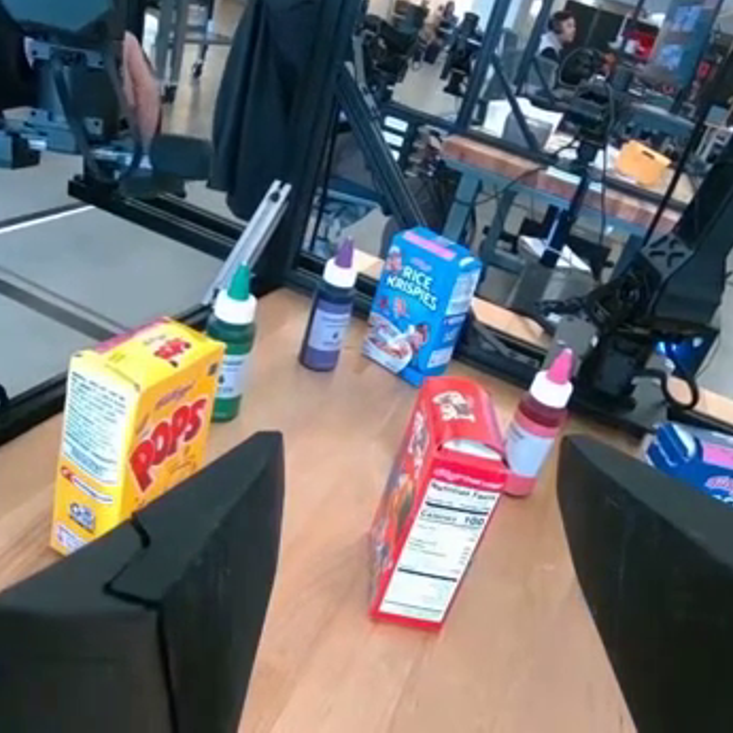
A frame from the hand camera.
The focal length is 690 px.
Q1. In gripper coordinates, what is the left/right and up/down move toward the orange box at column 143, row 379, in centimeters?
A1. 11.2cm to the left and 7.0cm down.

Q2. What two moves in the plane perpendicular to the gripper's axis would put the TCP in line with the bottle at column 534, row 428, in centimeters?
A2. 11.1cm to the right and 17.5cm down.

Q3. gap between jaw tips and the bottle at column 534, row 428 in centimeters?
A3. 40.5cm.

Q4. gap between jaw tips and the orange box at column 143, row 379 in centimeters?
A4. 23.5cm.

